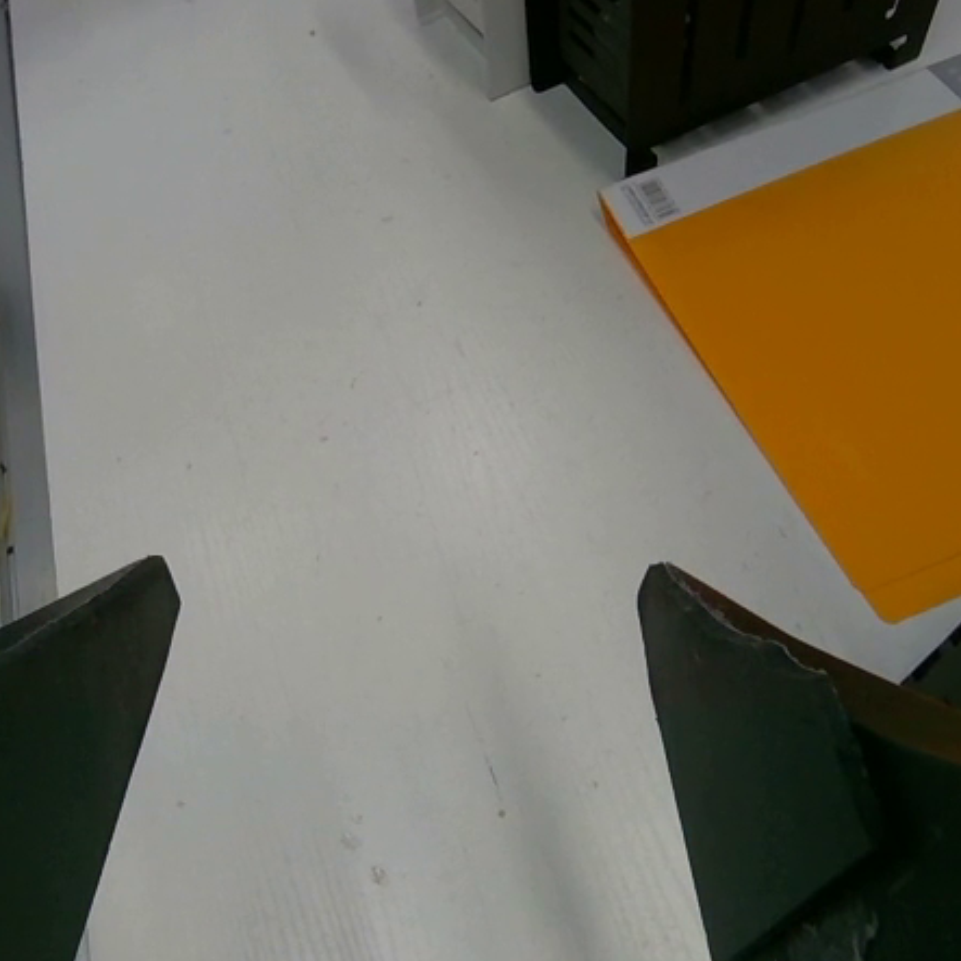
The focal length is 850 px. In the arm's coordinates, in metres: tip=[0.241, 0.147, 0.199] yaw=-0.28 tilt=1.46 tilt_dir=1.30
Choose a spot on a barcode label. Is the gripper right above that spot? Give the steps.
Barcode label: pixel (654, 207)
Spot straight below the gripper: (484, 812)
Gap right in the image: about 0.095 m
Gap up in the image: about 0.282 m
Image right, in the arm's axes = (cos(yaw), sin(yaw)) = (cos(-0.28), sin(-0.28)) = (0.961, -0.276)
Image up, in the arm's axes = (-sin(yaw), cos(yaw)) = (0.276, 0.961)
Move = gap right * image right + gap up * image up = 0.095 * (0.961, -0.276) + 0.282 * (0.276, 0.961) = (0.169, 0.245) m
New position = tip + move = (0.241, 0.147) + (0.169, 0.245) = (0.410, 0.392) m
Length of the move = sqrt(0.169^2 + 0.245^2) = 0.298 m
Lined up (within 0.02 m)? 0.298 >= 0.02, so no
